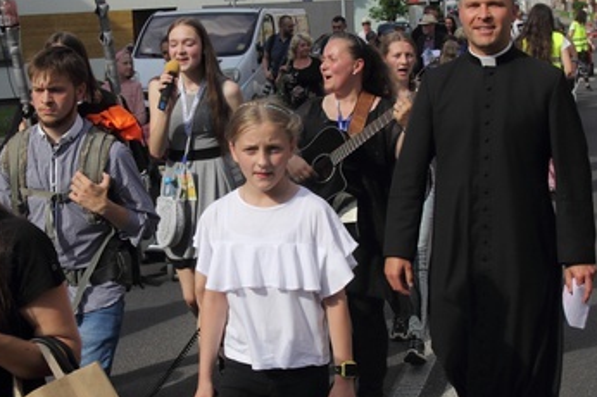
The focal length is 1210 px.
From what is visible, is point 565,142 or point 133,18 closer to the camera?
point 565,142

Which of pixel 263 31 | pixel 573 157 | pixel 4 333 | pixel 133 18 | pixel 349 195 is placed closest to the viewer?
pixel 4 333

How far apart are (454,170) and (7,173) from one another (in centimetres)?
174

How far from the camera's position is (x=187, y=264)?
585cm

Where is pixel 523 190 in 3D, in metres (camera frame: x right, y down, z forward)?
(0.79, -0.03, 4.28)

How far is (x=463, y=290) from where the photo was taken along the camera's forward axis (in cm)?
438

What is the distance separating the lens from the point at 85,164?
459 cm

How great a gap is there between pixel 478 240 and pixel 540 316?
0.35 metres

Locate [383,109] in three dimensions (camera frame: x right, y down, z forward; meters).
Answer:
(0.41, -0.42, 5.78)

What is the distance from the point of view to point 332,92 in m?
5.89

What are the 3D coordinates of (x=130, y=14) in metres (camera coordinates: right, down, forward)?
(-5.47, -5.97, 39.40)

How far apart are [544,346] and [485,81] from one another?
3.18ft

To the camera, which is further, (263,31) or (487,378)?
(263,31)

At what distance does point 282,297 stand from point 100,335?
132 centimetres

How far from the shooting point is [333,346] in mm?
3600

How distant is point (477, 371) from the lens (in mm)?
4384

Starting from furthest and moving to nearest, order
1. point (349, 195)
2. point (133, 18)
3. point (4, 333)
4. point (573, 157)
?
point (133, 18)
point (349, 195)
point (573, 157)
point (4, 333)

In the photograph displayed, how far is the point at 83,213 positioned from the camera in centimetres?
462

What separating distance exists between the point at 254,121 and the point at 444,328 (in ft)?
4.13

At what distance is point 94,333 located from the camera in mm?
4632

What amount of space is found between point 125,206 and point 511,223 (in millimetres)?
1451

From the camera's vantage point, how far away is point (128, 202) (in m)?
4.64
